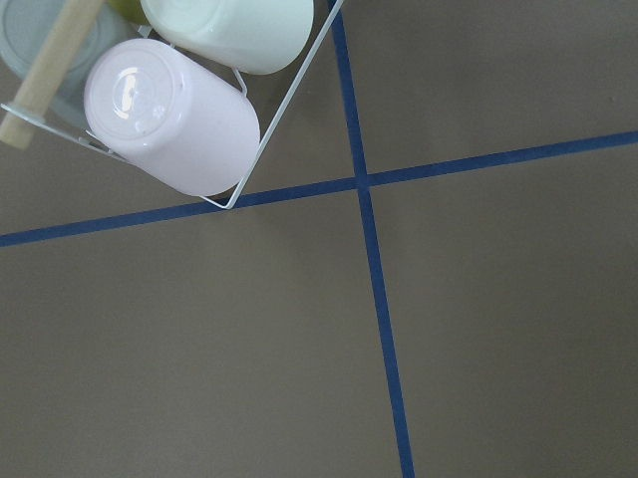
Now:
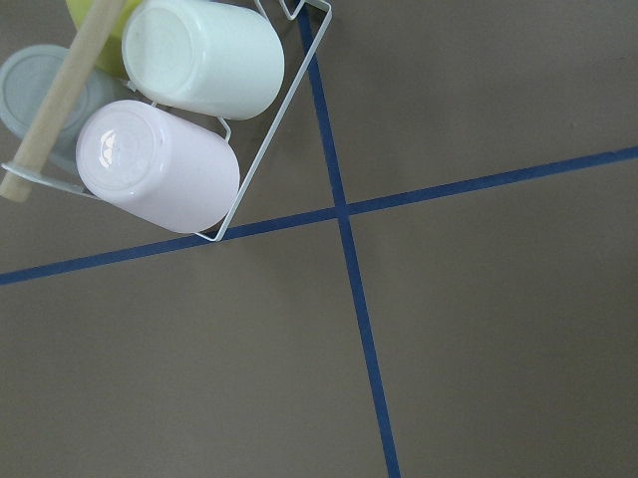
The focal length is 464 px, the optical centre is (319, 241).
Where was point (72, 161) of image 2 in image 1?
[78, 108]
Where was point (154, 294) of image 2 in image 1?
[159, 262]
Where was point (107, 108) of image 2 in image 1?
[121, 46]
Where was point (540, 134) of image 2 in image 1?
[577, 108]
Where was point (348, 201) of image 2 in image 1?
[369, 171]
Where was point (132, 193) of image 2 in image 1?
[145, 145]
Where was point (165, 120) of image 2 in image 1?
[186, 64]
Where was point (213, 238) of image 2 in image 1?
[225, 205]
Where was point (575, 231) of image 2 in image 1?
[608, 212]
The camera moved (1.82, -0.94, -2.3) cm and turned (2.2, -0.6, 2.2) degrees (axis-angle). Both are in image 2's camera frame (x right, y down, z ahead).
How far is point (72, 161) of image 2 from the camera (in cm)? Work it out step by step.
Same point in image 1: (78, 108)
Lens distortion: small
Without the rotation = (78, 108) rotated by (-2.2, 0.6, -2.2) degrees = (82, 137)
Parallax in y = 137 - 161 = -24 px
Pixels from centre = 137 - 241 = -104 px
Depth = (focal length · move down - pixels from centre · move ahead) / parallax = (464 · (-0.94) - (-104) · (-2.3)) / (-24) = (-436.16 - 239.2) / (-24) = -675.36 / (-24) = 28.1 cm
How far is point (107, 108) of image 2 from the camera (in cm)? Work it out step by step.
Same point in image 1: (121, 46)
Lens distortion: small
Without the rotation = (121, 46) rotated by (-2.2, 0.6, -2.2) degrees = (123, 75)
Parallax in y = 75 - 108 = -33 px
Pixels from centre = 75 - 241 = -166 px
Depth = (focal length · move down - pixels from centre · move ahead) / parallax = (464 · (-0.94) - (-166) · (-2.3)) / (-33) = (-436.16 - 381.8) / (-33) = -817.96 / (-33) = 24.8 cm
